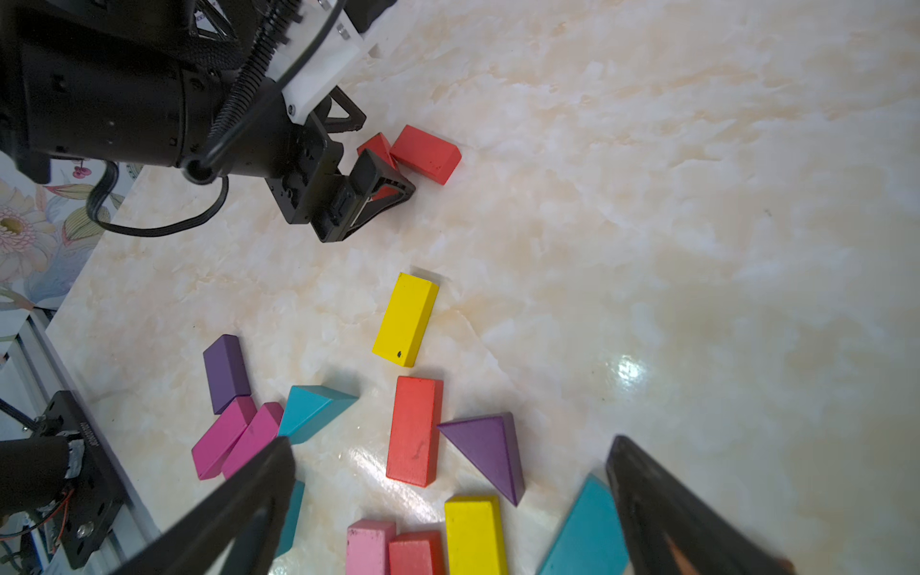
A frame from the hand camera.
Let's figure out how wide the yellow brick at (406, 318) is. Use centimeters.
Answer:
3.3 centimeters
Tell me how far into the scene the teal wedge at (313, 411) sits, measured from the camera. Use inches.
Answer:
9.0 inches
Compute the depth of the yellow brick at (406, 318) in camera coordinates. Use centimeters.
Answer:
23.5 centimeters
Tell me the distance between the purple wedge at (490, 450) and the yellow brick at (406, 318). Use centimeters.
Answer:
10.0 centimeters
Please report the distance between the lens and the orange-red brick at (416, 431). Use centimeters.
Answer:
20.9 centimeters
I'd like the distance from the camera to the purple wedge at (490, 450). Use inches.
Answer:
6.9 inches
